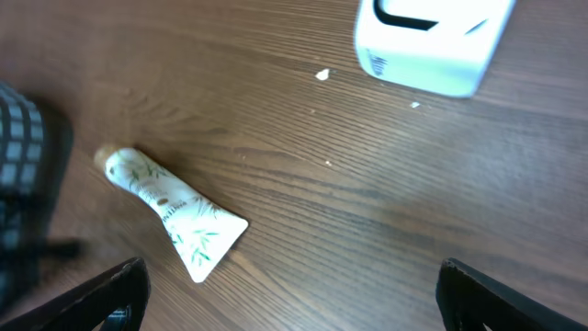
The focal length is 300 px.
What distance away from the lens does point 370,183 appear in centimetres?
26.4

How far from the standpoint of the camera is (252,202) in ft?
1.042

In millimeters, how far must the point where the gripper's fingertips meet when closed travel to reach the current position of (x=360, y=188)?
185

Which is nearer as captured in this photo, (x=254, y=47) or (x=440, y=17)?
(x=440, y=17)

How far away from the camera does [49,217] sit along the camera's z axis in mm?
481

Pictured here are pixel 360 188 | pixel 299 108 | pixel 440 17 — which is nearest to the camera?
pixel 440 17

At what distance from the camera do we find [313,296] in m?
0.282

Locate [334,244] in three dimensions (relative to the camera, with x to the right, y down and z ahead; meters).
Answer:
(0.040, 0.074, 0.276)

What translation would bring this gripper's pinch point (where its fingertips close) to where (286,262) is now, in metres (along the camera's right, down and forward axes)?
(-0.005, 0.063, 0.202)

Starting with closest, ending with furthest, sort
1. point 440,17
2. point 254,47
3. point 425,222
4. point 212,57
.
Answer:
1. point 440,17
2. point 425,222
3. point 254,47
4. point 212,57

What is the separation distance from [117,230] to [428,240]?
396 mm

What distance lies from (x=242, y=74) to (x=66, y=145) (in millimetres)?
334

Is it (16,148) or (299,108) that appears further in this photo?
(16,148)

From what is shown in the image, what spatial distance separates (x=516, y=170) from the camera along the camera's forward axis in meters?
0.218

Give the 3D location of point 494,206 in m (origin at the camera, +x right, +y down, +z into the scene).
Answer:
(0.153, 0.032, 0.223)

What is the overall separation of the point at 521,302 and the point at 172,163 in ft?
1.206

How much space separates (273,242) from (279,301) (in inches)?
2.30

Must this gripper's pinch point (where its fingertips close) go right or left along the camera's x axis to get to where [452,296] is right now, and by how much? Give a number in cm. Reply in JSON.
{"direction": "right", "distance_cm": 4.7}

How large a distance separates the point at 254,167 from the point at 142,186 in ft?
0.475

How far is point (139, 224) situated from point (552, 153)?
0.438 metres

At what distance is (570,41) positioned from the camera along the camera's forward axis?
0.682 feet

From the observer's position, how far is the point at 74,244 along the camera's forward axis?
45.6 centimetres

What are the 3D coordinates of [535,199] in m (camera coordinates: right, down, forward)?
(0.175, 0.025, 0.212)

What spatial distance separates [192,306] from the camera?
34.8 cm

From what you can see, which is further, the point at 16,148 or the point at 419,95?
the point at 16,148

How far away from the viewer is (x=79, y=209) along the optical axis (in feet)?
1.492

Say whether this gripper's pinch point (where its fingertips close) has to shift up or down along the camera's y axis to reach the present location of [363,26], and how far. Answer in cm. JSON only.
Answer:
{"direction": "up", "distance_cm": 13.3}
